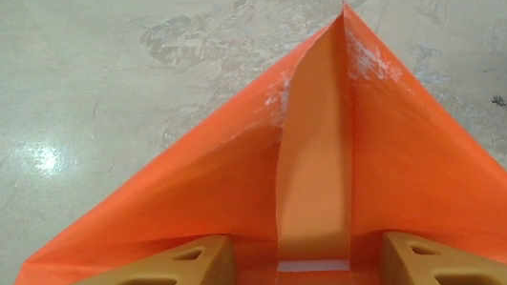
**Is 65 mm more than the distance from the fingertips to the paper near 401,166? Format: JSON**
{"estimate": true}

